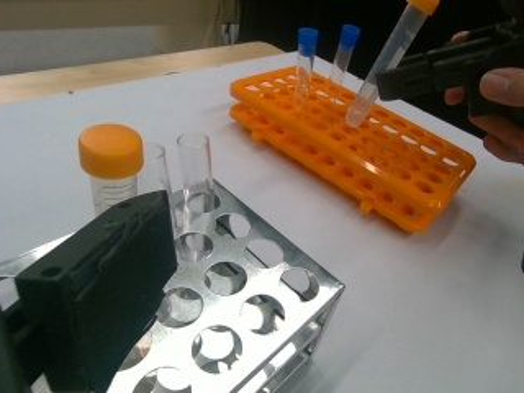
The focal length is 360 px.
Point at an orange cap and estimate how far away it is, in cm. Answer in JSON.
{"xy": [110, 141], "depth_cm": 12.7}
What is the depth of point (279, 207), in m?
0.314
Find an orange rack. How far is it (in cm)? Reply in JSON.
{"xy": [388, 162], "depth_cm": 31.8}
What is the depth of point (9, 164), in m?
0.279
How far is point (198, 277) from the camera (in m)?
0.154
